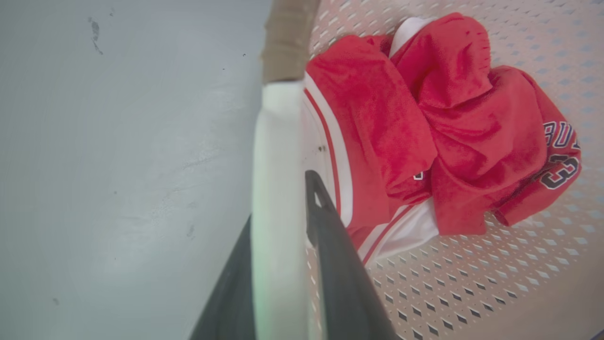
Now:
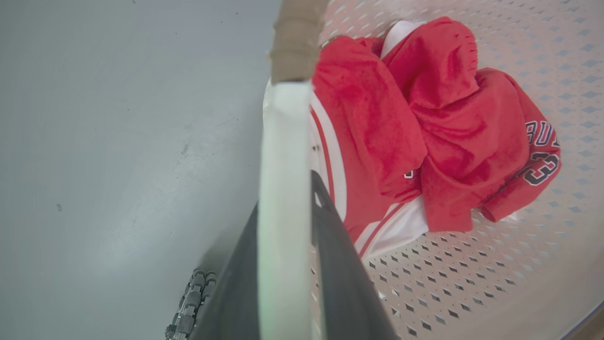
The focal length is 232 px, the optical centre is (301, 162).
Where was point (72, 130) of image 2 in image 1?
[52, 208]
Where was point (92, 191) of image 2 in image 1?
[88, 275]
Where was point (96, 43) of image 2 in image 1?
[58, 99]
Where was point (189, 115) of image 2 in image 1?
[188, 181]
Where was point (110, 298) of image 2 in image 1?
out of view
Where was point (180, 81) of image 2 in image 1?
[172, 139]
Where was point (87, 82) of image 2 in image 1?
[57, 150]
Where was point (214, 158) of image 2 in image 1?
[224, 227]
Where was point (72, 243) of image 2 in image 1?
[78, 328]
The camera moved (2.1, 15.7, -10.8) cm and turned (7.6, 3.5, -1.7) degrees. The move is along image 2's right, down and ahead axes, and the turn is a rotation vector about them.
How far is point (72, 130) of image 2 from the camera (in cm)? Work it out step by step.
Same point in image 1: (52, 208)
Lens distortion: too large to triangulate
Depth by eye ≈ 39.9 cm
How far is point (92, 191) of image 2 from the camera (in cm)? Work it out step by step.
Same point in image 1: (88, 275)
Lens distortion: too large to triangulate
Depth by eye ≈ 40.2 cm
